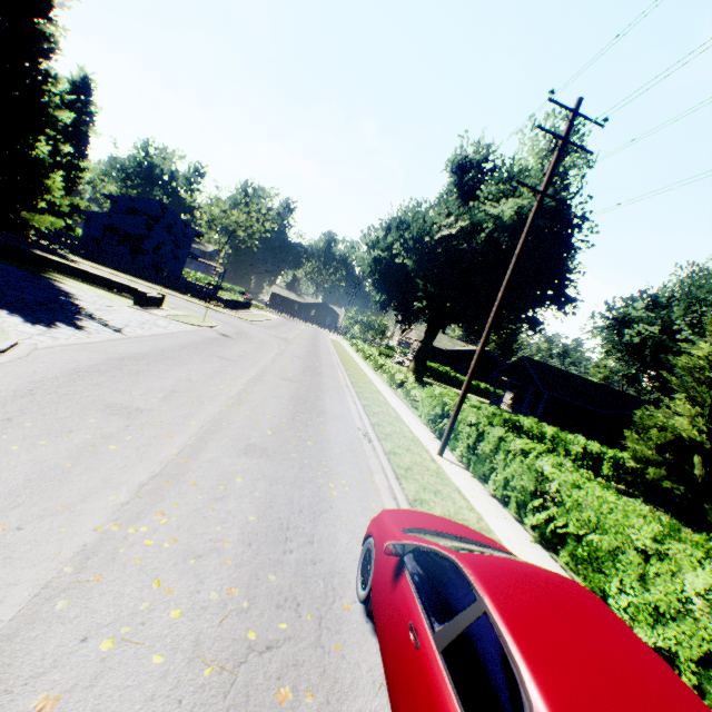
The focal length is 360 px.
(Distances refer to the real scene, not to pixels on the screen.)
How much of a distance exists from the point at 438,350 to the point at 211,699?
54969mm

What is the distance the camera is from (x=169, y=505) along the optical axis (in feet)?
15.8

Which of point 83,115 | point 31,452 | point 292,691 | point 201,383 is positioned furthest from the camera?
point 83,115

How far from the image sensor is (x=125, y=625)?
3107 millimetres

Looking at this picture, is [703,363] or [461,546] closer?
[461,546]

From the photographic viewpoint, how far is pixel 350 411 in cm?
1400

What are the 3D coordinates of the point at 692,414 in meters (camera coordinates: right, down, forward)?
(15.21, 2.64, 16.09)

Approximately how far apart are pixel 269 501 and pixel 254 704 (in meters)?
3.01

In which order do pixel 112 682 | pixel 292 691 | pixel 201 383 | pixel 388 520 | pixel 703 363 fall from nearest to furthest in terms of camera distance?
pixel 112 682 → pixel 292 691 → pixel 388 520 → pixel 201 383 → pixel 703 363

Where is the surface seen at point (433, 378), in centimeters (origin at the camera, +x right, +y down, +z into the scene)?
(1040, 307, 4788)

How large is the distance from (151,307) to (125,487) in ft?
62.0

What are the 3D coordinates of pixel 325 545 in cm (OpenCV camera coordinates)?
(-45, 277, 520)

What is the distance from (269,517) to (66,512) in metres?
2.48

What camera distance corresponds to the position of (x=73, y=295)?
16.7m

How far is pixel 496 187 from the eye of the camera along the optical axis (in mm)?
27328

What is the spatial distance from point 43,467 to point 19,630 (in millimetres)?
2473

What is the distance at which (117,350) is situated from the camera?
1064 cm

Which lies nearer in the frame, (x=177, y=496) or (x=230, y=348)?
(x=177, y=496)

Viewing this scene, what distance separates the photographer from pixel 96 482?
4758 mm

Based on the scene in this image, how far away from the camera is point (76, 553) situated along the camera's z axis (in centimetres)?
362

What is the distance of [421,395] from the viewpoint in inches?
742

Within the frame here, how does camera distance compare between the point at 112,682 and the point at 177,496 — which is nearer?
the point at 112,682

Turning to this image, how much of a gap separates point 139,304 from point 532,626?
2226cm
